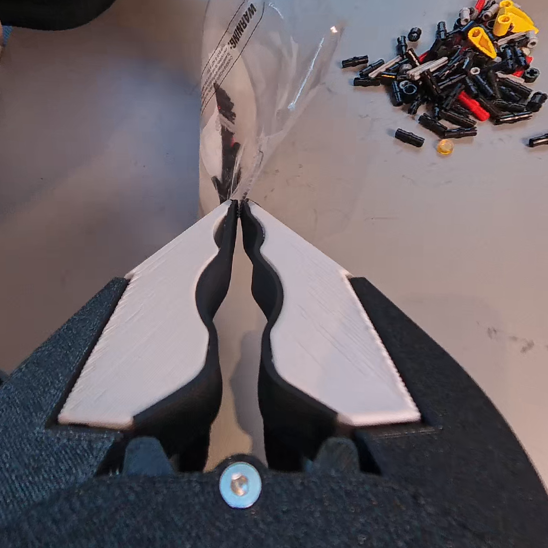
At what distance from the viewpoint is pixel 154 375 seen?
0.072 m

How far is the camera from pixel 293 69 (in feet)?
0.784

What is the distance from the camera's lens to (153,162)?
0.782ft

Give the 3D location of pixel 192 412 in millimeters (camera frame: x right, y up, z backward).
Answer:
(-16, -25, -71)

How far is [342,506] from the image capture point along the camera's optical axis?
0.053 metres

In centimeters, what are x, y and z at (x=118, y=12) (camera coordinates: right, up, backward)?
(-13.5, 22.8, -29.6)

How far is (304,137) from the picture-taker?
0.745ft

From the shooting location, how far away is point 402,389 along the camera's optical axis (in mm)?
73

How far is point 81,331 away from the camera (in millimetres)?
79

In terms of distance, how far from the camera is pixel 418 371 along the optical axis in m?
0.076

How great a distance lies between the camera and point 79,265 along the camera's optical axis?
221 mm

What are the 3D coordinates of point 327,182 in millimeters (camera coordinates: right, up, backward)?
(29, 54, -215)
